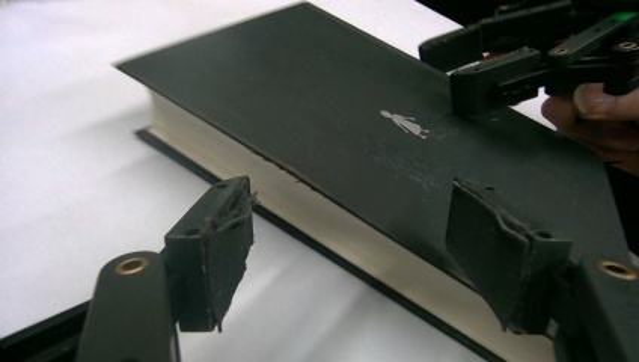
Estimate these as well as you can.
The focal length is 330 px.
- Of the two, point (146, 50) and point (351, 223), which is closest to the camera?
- Point (351, 223).
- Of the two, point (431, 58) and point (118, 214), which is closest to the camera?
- Point (118, 214).
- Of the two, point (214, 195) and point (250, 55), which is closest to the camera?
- Point (214, 195).
